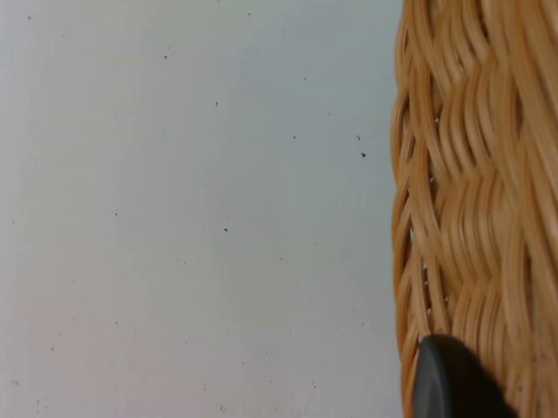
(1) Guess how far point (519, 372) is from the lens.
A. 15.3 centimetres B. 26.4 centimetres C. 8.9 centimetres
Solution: C.
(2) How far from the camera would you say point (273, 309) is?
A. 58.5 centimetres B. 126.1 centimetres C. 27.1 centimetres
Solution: C.
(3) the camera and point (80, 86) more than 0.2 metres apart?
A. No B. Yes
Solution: B.
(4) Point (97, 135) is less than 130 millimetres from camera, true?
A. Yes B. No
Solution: B.
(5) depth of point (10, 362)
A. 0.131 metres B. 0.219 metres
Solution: B.
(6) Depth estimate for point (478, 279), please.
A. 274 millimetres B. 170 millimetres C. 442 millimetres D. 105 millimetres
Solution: D.
